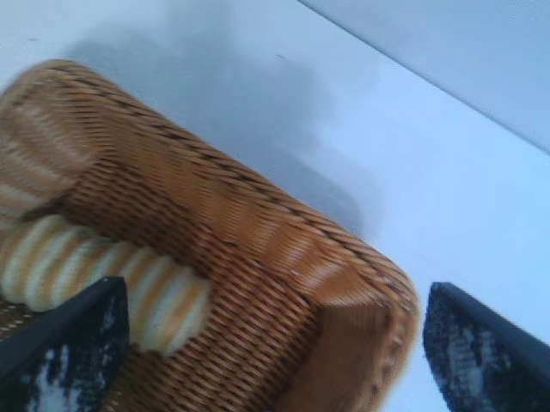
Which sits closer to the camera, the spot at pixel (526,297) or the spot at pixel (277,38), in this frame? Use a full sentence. Between the spot at pixel (526,297) and the spot at pixel (277,38), the one that comes first in depth is the spot at pixel (526,297).
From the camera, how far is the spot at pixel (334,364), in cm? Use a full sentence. As far as I can tell, the spot at pixel (334,364) is 26.4 centimeters from the camera.
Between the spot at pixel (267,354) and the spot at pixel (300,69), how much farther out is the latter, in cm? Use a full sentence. Along the optical axis, the spot at pixel (300,69) is offset behind the spot at pixel (267,354) by 5.1 centimeters.
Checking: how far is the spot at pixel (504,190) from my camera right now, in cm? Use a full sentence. From where the picture was taken, the spot at pixel (504,190) is about 30.9 centimeters away.
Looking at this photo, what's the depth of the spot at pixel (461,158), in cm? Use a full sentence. Measured from the camera, the spot at pixel (461,158) is 31.5 centimeters away.
